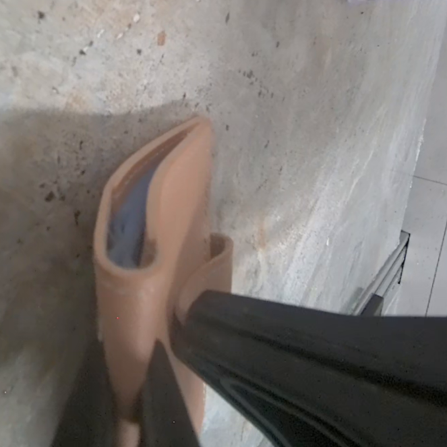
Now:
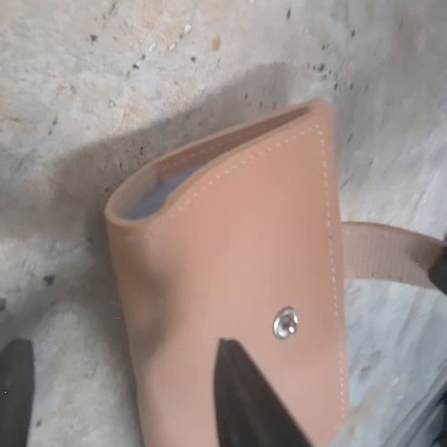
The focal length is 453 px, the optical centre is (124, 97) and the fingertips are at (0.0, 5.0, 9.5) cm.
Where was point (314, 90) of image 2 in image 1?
[242, 95]
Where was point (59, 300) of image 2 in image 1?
out of view
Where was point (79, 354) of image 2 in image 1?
out of view
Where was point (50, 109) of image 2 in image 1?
out of view
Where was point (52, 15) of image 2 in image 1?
out of view
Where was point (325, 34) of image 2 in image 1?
[255, 42]
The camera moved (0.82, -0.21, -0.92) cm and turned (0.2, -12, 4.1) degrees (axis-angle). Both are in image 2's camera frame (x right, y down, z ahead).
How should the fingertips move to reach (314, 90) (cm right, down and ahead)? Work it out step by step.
Same point in image 1: (242, 95)
Lens distortion: small
Without the rotation = (242, 95) rotated by (-0.2, 12, -4.1) degrees = (350, 84)
Parallax in x = 350 - 314 = 36 px
Pixels from centre = 350 - 124 = 226 px
Depth = (focal length × move right - pixels from centre × move ahead) / parallax = (453 × 0.82 - 226 × (-0.92)) / 36 = (371.46 - (-207.92)) / 36 = 579.38 / 36 = 16.1 cm
Right of the camera = (x - centre x) × depth / focal length = (314 - 124) × 16.1 / 453 = 6.8 cm
Down from the camera = (y - centre y) × depth / focal length = (90 - 97) × 16.1 / 453 = -0.2 cm
From the fingertips = (right, down, depth) - fingertips = (6.8, -0.2, 16.1) - (0.0, 5.0, 9.5) = (6.8, -5.2, 6.6) cm
If I closed now, would that point be between the fingertips? no
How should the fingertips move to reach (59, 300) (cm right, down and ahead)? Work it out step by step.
Same point in image 1: out of view, so can't triangulate
Estimated depth ≈ 10.1 cm
Right of the camera ≈ -1.4 cm
Down from the camera ≈ 4.2 cm
From the fingertips = (right, down, depth) - fingertips = (-1.4, 4.2, 10.1) - (0.0, 5.0, 9.5) = (-1.4, -0.8, 0.6) cm
If I closed now, would that point be between the fingertips? maybe
